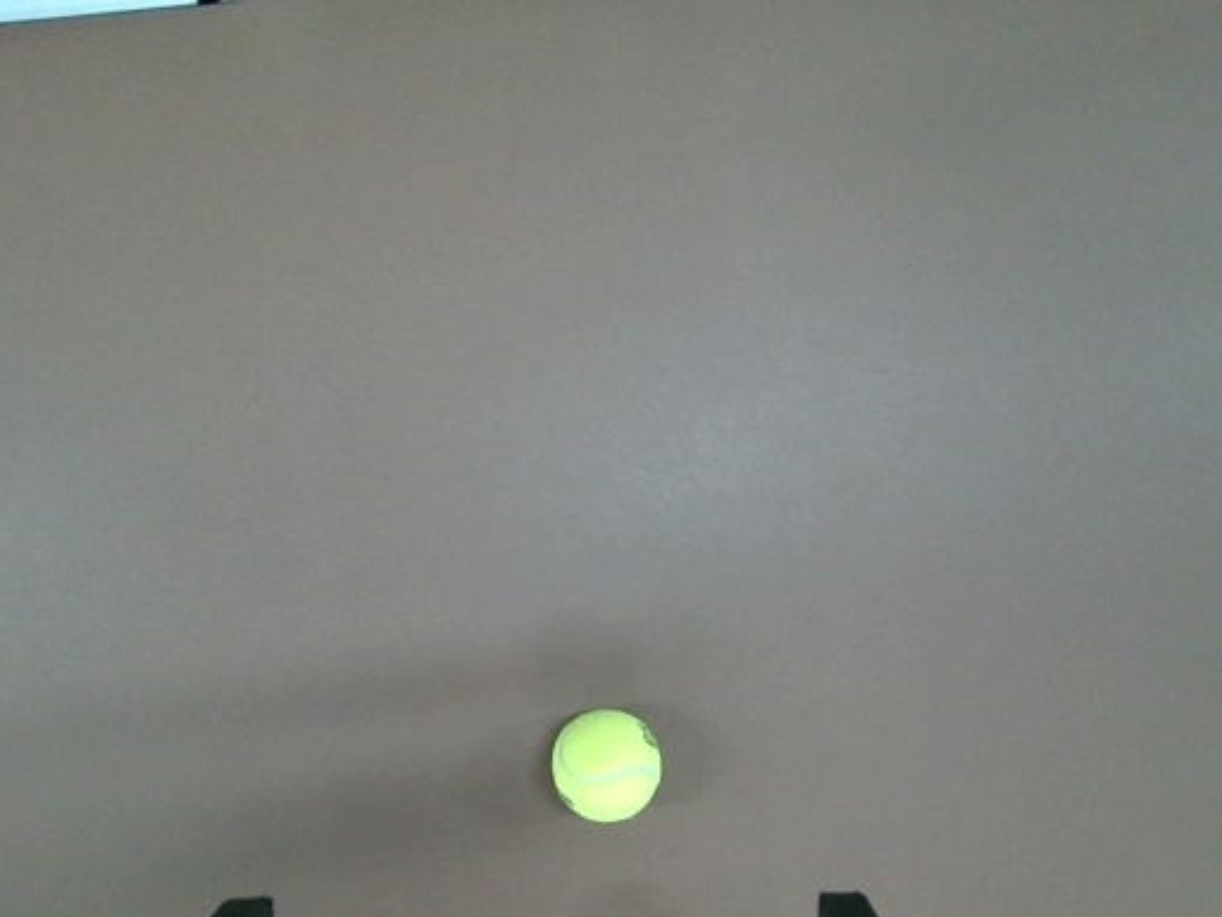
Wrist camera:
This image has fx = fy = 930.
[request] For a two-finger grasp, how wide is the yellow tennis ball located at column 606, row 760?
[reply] 6.4 centimetres
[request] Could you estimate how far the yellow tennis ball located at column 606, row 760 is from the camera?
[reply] 54.1 centimetres
